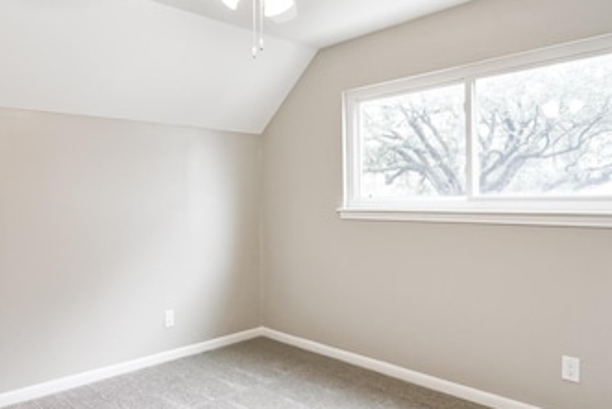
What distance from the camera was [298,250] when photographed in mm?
4085

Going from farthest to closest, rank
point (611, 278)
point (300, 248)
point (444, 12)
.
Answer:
point (300, 248) > point (444, 12) > point (611, 278)

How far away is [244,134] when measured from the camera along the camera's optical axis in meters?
4.18

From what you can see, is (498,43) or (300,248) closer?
(498,43)

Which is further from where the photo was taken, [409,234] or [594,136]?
[409,234]

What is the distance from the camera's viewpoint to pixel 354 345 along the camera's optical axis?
12.2 ft

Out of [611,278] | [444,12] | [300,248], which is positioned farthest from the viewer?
[300,248]

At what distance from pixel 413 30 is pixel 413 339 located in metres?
2.01

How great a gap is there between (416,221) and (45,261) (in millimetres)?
2386

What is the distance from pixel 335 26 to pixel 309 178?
1.19 meters

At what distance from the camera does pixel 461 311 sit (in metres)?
3.17

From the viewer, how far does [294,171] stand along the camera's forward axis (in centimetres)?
410

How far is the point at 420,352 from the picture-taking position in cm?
337

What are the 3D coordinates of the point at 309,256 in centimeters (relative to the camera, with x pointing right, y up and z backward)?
(0, -41, -401)

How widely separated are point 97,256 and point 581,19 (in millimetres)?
3106

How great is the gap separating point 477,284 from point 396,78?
1403mm

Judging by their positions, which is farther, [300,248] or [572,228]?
[300,248]

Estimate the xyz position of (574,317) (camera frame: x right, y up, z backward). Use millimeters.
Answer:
(1329, -568, -2778)

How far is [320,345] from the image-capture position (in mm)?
3941

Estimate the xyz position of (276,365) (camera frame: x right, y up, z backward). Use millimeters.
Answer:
(-242, -1153, -3614)

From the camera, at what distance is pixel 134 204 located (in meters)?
3.42

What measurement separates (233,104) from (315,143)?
71cm

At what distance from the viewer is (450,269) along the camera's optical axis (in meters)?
3.22
